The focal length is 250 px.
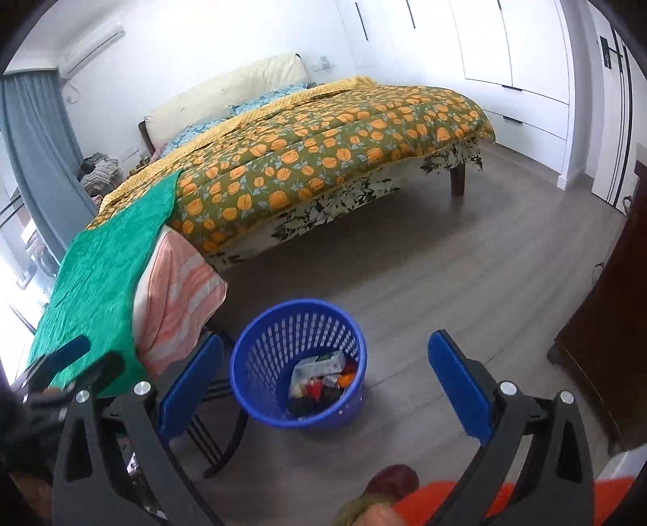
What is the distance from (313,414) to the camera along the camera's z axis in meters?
0.463

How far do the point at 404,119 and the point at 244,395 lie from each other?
824 mm

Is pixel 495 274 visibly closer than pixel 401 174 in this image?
Yes

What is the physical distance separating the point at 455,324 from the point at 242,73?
246.3cm

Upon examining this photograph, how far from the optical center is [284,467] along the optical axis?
44.7cm

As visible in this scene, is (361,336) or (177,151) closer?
(361,336)

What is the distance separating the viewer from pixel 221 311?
33.72 inches

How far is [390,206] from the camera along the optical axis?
1.037 metres

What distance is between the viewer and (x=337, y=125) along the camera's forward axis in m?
0.649

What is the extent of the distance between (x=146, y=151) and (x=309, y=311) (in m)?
2.609

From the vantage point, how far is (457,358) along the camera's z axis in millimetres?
83

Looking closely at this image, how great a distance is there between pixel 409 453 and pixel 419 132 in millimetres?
856

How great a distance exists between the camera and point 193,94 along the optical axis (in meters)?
1.639

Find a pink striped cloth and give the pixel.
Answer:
(177, 291)

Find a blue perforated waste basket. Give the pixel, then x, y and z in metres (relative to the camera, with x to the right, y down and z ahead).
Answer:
[263,356], at (-0.129, 0.192, 0.500)

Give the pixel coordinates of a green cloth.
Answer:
(101, 275)

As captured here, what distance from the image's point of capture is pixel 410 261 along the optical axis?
0.800m

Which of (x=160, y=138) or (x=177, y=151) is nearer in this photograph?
(x=177, y=151)

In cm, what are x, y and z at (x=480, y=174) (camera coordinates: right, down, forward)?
(83.9, -49.2, 106.8)

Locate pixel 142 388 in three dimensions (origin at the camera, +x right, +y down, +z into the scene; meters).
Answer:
(-0.061, 0.041, 0.060)
